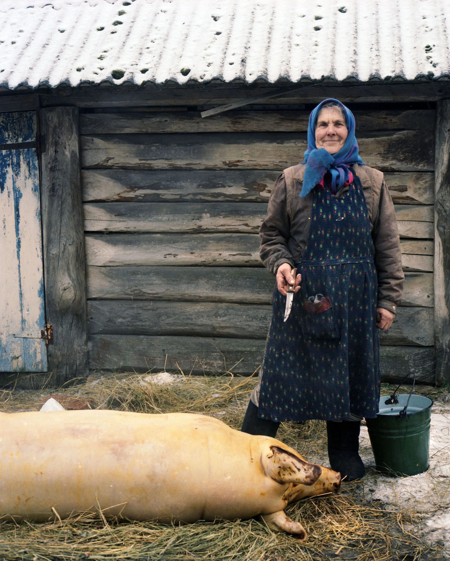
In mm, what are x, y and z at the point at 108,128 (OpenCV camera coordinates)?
(-1013, -1318, 4770)

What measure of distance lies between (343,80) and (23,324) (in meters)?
3.42

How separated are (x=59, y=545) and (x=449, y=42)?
165 inches

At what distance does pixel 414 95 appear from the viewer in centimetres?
429

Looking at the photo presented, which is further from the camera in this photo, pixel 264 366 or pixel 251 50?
pixel 251 50

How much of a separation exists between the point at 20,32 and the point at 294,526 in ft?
15.4

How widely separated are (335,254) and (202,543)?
1454 millimetres

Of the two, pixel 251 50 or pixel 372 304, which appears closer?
pixel 372 304

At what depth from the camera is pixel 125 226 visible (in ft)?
15.9

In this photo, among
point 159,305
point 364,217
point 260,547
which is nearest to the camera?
point 260,547

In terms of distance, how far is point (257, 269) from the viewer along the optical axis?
4.73 m

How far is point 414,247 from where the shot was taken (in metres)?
4.49

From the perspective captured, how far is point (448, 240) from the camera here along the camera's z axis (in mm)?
4383

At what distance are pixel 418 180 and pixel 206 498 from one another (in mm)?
3145

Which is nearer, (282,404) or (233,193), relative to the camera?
(282,404)

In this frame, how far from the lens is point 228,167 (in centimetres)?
465

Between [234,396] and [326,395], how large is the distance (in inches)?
69.7

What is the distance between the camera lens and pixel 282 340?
9.20 ft

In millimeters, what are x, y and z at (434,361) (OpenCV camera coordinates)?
(1731, 669, 4539)

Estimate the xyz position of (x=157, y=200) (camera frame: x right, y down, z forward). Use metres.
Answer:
(-0.59, -0.69, 4.78)

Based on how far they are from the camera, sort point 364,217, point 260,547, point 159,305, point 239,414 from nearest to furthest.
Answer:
1. point 260,547
2. point 364,217
3. point 239,414
4. point 159,305

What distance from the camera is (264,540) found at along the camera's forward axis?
2348 millimetres

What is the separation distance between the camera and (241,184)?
4.64 m
